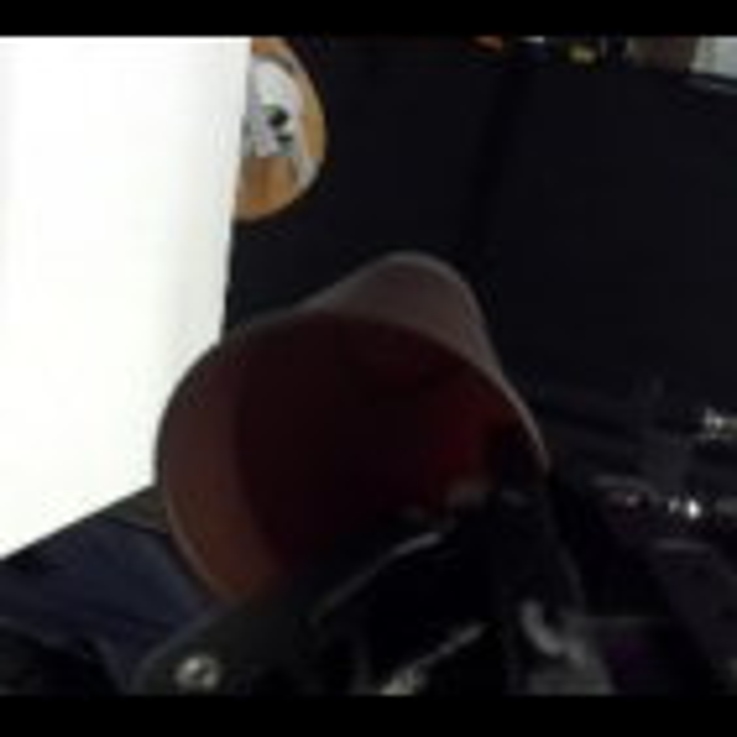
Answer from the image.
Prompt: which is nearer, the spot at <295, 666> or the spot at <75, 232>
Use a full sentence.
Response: Looking at the spot at <295, 666> and the spot at <75, 232>, what sits nearer the lens is the spot at <295, 666>.

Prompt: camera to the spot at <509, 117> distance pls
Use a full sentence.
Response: The camera is separated from the spot at <509, 117> by 92.2 cm.

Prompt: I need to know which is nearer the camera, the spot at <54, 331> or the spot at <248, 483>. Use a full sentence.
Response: The spot at <54, 331> and the spot at <248, 483> differ in depth, and the closer of them is the spot at <248, 483>.

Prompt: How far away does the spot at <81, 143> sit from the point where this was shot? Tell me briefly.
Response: The camera depth at the spot at <81, 143> is 46.0 cm.

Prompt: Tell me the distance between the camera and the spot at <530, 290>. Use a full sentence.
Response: The photo places the spot at <530, 290> at a depth of 90.8 cm.

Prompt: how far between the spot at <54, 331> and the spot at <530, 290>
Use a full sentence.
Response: The estimated distance from the spot at <530, 290> to the spot at <54, 331> is 63.9 cm.

